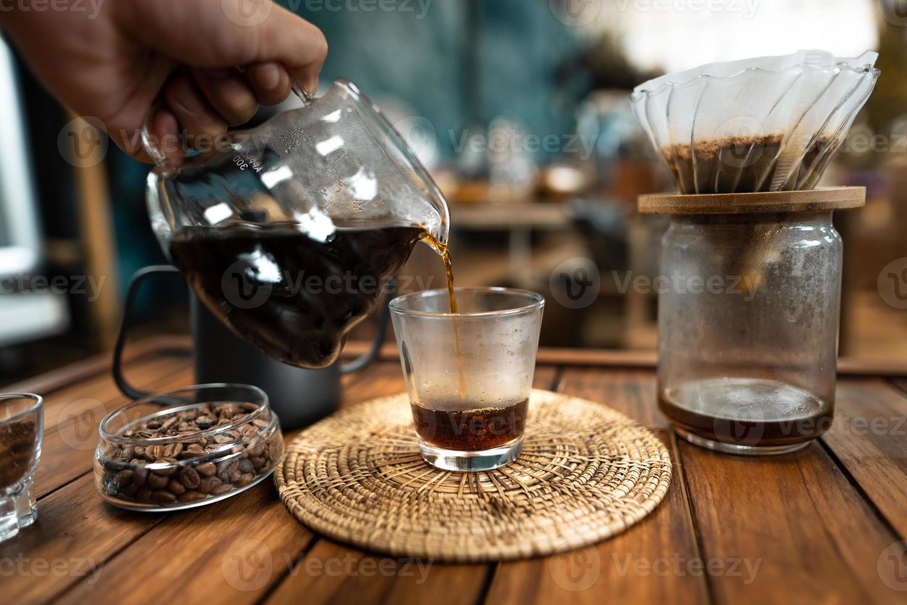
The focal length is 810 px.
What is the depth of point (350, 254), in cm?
37.7
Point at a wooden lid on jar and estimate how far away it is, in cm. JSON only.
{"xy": [756, 201], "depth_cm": 42.3}
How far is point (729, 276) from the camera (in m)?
0.446
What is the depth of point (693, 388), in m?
0.474
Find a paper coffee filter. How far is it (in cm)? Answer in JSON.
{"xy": [754, 120], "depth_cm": 42.1}
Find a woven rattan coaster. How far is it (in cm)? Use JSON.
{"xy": [482, 507], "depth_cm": 38.8}
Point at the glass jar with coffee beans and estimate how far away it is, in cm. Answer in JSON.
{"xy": [187, 446], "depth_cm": 40.4}
